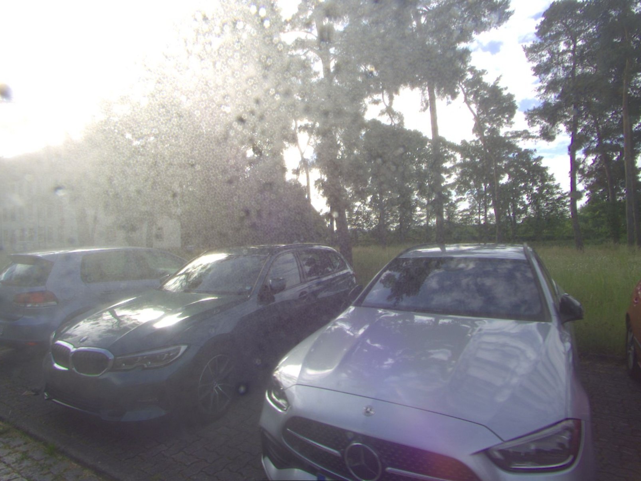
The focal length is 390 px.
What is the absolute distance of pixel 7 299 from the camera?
475 cm

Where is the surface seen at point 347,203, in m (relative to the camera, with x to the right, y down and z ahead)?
(0.79, -1.08, 11.84)

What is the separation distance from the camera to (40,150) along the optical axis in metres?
19.8

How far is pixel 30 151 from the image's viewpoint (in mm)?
21893

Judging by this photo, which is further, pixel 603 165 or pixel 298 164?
pixel 603 165

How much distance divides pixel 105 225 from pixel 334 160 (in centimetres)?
5424

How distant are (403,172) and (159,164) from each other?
686 inches

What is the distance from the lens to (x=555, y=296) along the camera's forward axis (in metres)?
3.03

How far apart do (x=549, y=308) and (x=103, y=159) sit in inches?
1225

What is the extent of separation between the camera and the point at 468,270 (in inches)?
132

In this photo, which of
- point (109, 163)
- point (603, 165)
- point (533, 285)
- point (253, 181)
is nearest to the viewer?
point (533, 285)

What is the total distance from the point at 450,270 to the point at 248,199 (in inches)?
939

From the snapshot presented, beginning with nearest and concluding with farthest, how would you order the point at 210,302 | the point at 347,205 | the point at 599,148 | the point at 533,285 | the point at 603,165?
the point at 533,285 < the point at 210,302 < the point at 347,205 < the point at 599,148 < the point at 603,165

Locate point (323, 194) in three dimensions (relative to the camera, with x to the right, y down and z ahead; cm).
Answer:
(6, -112, 992)

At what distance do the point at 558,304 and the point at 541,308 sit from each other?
255 mm

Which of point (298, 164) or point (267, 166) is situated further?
point (267, 166)

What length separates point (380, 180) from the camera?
162 ft

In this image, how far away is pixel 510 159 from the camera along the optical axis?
167 feet

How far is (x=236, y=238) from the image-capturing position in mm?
24383

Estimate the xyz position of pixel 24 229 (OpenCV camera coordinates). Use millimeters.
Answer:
(-47239, -1712, 60405)

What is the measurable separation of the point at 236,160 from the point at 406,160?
18.5 feet

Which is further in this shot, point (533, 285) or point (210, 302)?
point (210, 302)

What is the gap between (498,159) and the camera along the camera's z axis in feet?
166
